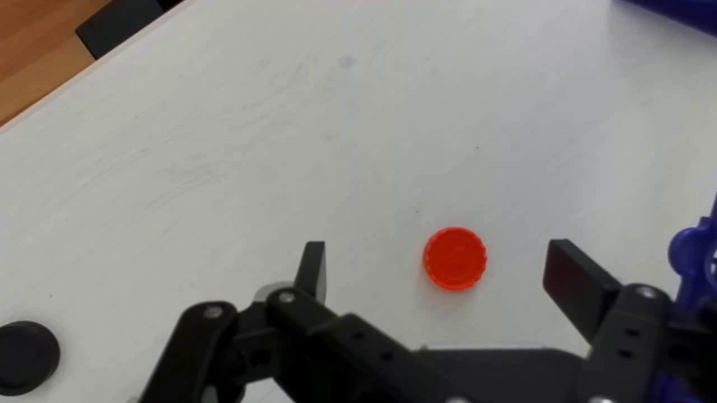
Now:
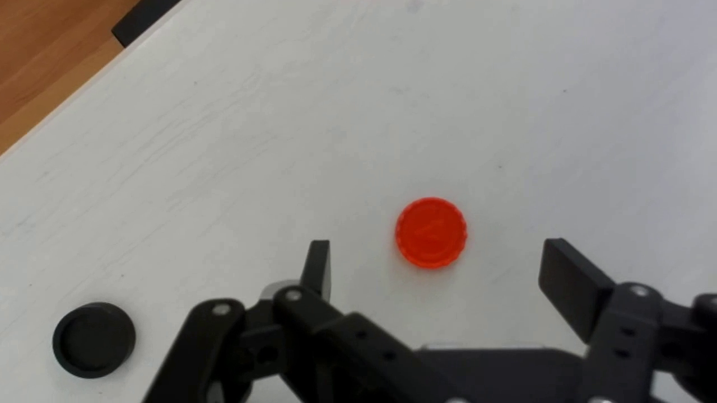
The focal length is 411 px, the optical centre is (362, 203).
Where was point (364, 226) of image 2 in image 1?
[290, 259]
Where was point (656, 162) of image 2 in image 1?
[554, 214]
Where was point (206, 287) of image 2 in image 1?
[134, 310]
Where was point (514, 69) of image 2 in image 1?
[433, 125]
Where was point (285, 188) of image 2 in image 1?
[217, 220]
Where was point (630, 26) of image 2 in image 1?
[536, 94]
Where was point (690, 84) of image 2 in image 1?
[584, 148]
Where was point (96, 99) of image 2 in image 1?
[37, 126]
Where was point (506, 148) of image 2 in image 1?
[423, 195]
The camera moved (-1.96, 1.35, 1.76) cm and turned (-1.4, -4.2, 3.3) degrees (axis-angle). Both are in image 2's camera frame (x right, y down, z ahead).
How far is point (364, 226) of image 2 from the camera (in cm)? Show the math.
Same point in image 1: (290, 259)
Lens distortion: small
Without the rotation = (290, 259) rotated by (1.4, 4.2, -3.3) degrees = (324, 251)
Parallax in x = 324 - 364 = -40 px
Pixels from centre = 324 - 362 = -38 px
Depth = (focal length · move right - pixels from centre · move ahead) / parallax = (411 · (-1.96) - (-38) · 1.76) / (-40) = (-805.56 - (-66.88)) / (-40) = -738.68 / (-40) = 18.5 cm
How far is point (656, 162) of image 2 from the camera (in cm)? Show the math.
Same point in image 1: (554, 214)
Lens distortion: small
Without the rotation = (554, 214) rotated by (1.4, 4.2, -3.3) degrees = (592, 192)
Parallax in x = 592 - 656 = -64 px
Pixels from centre = 592 - 362 = 230 px
Depth = (focal length · move right - pixels from centre · move ahead) / parallax = (411 · (-1.96) - 230 · 1.76) / (-64) = (-805.56 - 404.8) / (-64) = -1210.36 / (-64) = 18.9 cm
